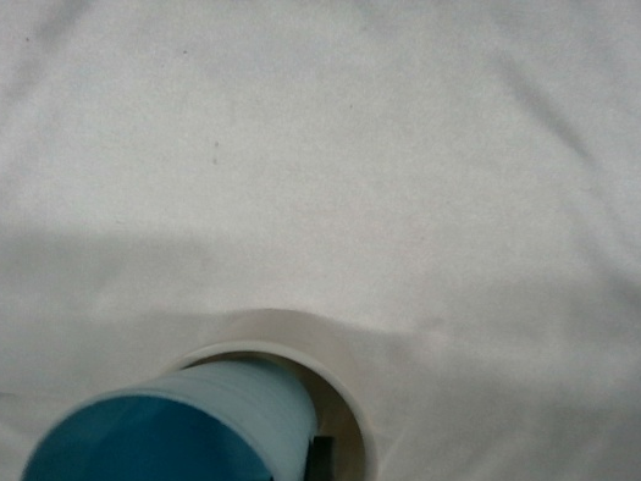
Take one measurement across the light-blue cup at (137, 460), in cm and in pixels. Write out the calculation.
Real span ~ 8.0 cm
Edges: (25, 468), (307, 449)
Apparent span = sqrt((307 - 25)**2 + (468 - 449)**2) = 283 px
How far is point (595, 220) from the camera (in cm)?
24.3
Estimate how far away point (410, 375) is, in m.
0.256
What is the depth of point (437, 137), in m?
0.238
